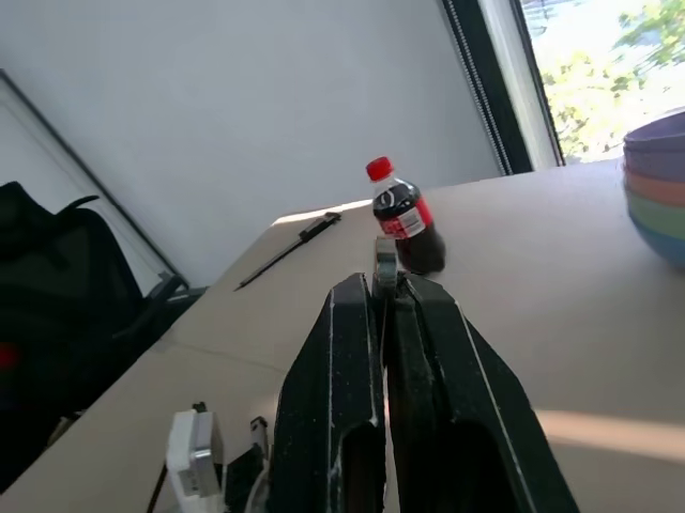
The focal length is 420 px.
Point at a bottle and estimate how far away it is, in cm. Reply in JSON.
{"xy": [400, 208], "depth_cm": 44.7}
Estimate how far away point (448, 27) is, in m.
0.735
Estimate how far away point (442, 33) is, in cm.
75.2
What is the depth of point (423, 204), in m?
0.457
